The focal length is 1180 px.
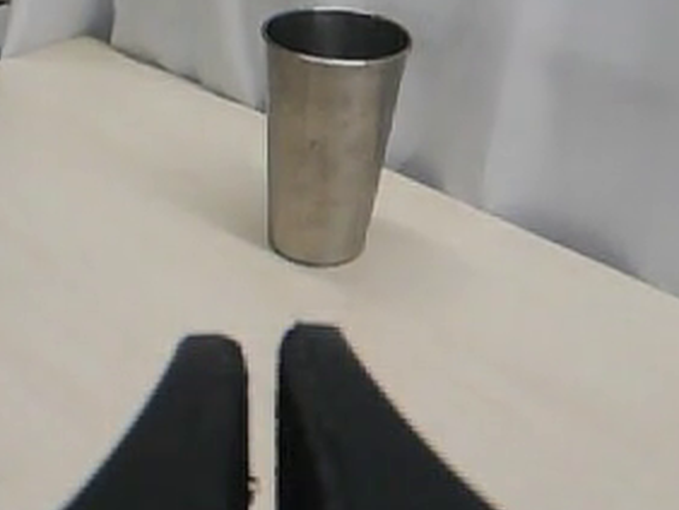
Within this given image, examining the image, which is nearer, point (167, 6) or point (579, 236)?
point (579, 236)

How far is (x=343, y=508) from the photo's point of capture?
83 millimetres

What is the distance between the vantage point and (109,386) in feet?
2.079

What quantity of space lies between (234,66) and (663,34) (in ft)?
1.136

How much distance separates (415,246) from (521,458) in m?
0.203

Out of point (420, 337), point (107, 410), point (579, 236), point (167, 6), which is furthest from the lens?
point (167, 6)

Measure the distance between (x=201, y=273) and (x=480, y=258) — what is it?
0.185 m

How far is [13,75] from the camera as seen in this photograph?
0.954 meters

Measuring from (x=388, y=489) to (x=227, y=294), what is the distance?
0.638 meters

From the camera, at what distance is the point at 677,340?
0.737m

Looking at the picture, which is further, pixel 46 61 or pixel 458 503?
pixel 46 61

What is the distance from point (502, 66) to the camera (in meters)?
0.784

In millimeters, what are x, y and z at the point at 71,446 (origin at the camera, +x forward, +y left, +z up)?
(591, 133, -95)

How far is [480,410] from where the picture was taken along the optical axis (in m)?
0.656

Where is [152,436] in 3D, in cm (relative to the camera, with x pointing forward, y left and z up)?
(9.2, 1.4, -1.4)

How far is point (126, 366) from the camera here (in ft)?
2.130

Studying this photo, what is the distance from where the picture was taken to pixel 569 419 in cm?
66.0

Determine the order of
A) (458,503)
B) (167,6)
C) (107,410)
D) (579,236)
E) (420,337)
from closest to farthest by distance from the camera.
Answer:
(458,503) < (107,410) < (420,337) < (579,236) < (167,6)

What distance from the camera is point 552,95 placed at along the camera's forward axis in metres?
0.773

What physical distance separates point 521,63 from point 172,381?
69.8cm

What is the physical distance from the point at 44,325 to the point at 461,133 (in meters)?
0.324

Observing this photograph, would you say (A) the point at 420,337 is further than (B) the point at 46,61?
No

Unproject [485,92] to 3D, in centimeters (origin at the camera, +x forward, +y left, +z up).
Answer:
(80.4, -9.7, 10.9)
